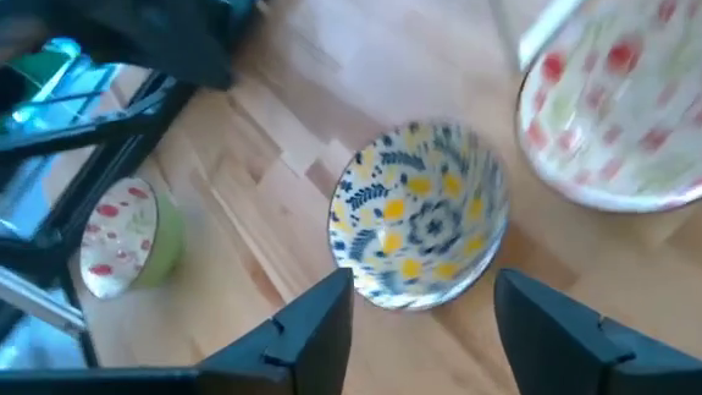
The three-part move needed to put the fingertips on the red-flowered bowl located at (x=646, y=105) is 150 mm to the right, 33 mm up and 161 mm forward.
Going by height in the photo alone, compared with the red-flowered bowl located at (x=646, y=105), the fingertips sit lower.
